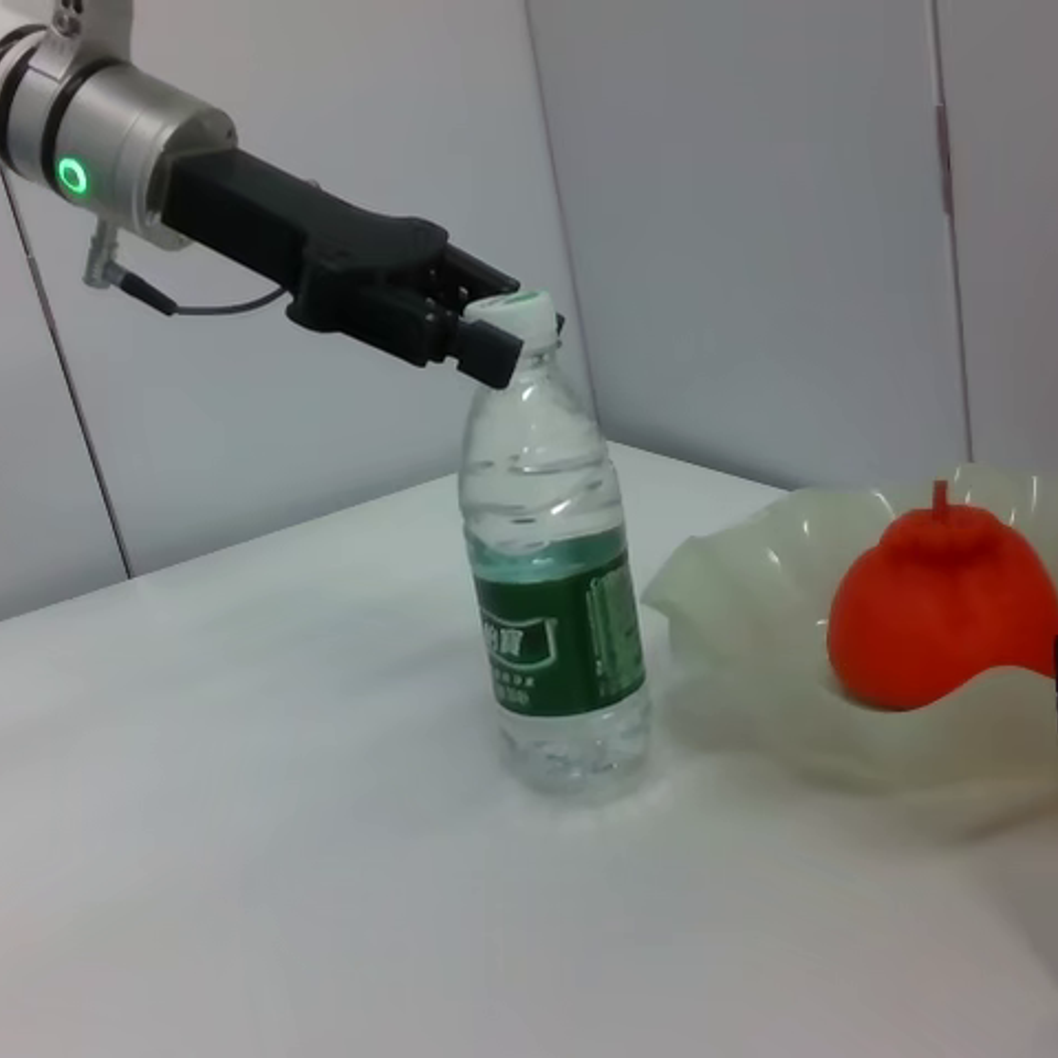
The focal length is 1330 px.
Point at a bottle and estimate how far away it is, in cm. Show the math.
Position in the image: (541, 497)
Opposite edges: (506, 297), (589, 793)
Size in pixels = √((589 - 506)² + (793 - 297)²) = 503 px
Actual size ≈ 19.1 cm
Depth = focal length · actual size / size in pixels = 1330 · 19.1 / 503 = 50.5 cm
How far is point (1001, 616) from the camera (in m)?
0.496
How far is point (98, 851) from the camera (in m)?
0.549
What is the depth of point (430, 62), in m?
0.916
